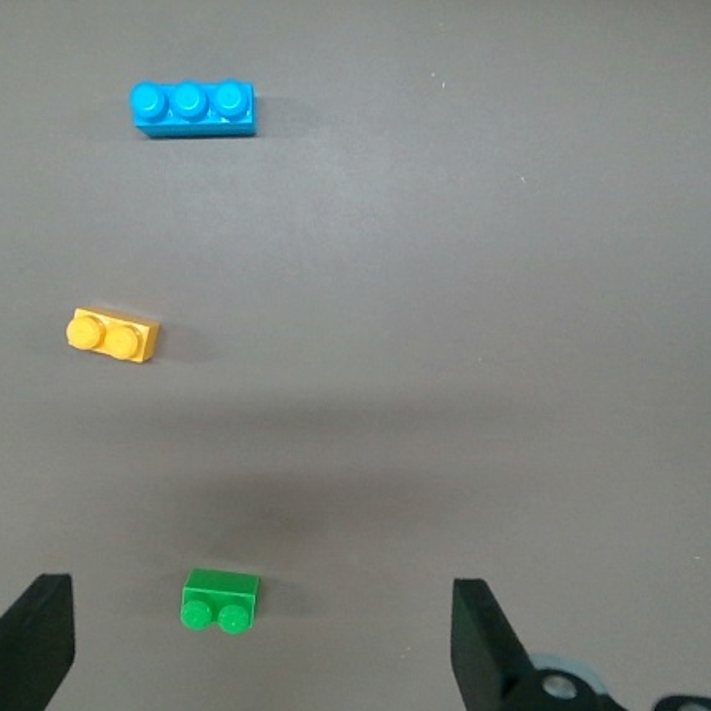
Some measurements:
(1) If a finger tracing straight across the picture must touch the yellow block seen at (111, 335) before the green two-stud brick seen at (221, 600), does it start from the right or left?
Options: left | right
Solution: left
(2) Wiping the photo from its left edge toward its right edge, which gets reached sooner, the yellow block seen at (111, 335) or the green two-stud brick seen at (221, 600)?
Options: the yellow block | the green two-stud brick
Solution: the yellow block
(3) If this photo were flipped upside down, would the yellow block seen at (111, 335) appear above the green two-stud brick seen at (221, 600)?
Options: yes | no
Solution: no
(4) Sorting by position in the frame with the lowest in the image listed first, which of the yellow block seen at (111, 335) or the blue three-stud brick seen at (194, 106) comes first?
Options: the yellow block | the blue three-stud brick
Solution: the yellow block
